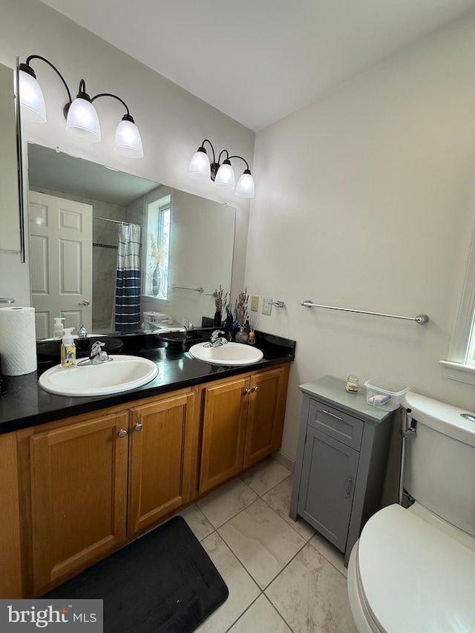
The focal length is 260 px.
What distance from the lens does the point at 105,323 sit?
4.88ft

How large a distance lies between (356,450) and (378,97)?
5.86ft

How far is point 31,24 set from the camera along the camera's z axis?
1134mm

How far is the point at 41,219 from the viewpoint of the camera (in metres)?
1.24

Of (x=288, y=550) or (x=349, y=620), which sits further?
(x=288, y=550)

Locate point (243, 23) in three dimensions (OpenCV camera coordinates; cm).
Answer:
(3, -135, 119)

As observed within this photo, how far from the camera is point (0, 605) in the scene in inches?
34.6

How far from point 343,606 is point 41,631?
3.80 ft

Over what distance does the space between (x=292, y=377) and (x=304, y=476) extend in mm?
614

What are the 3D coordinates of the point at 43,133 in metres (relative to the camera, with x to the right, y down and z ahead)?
(-0.91, -0.85, 1.21)

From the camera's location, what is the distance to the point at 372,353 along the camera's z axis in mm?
1420

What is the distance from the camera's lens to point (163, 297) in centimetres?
172

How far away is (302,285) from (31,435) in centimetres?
156

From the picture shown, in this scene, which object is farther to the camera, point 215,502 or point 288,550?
point 215,502

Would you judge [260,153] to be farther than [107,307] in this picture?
Yes

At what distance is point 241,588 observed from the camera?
113 cm

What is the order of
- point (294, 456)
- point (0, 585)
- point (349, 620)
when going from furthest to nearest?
point (294, 456) → point (349, 620) → point (0, 585)

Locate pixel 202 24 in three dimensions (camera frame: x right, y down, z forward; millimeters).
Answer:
(-161, -1364, 1207)

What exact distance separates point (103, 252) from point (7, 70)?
77cm

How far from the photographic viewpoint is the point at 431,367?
1.21 metres

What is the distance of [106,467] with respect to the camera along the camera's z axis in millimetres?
1059

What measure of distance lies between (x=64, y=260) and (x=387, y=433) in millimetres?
1832

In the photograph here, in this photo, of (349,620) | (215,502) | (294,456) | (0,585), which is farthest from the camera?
(294,456)
